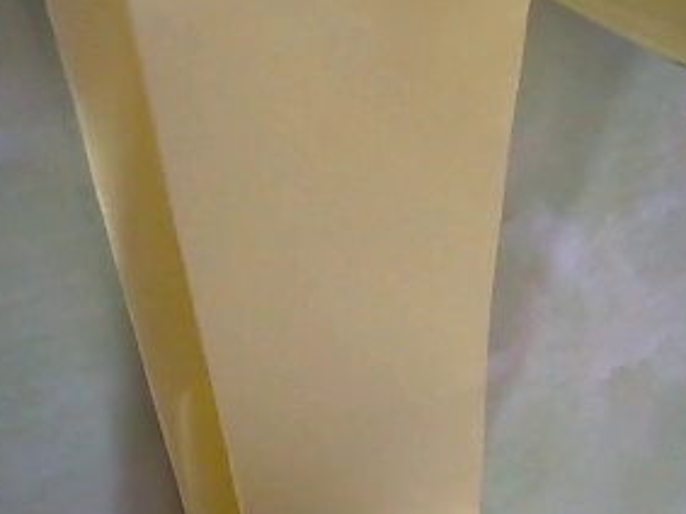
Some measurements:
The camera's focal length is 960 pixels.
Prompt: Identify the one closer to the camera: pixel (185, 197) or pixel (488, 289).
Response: pixel (185, 197)

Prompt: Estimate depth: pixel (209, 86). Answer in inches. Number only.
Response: 3.0

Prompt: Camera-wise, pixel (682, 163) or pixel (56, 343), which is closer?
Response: pixel (56, 343)

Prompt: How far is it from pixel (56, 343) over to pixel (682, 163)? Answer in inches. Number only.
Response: 3.2

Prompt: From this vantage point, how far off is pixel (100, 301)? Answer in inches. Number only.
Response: 3.0

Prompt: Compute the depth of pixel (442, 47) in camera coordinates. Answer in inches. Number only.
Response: 3.5

